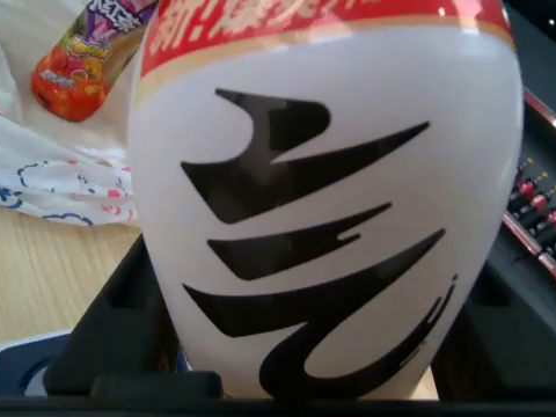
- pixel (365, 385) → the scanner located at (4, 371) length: 14.0 centimeters
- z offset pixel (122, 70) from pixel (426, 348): 27.8 centimeters
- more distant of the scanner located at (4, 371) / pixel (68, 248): Pixel (68, 248)
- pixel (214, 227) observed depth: 5.9 centimeters
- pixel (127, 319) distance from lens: 7.7 centimeters
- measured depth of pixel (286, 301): 6.3 centimeters
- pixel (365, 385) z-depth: 7.5 centimeters
